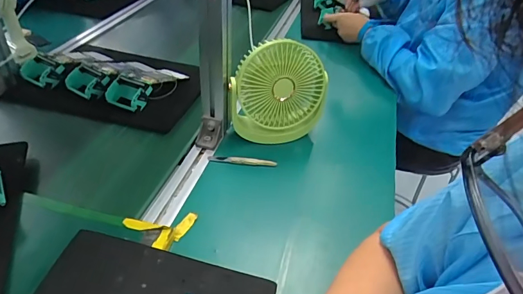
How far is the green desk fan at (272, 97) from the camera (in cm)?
64.6
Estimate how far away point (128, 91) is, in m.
0.686
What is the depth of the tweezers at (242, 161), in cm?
63.0
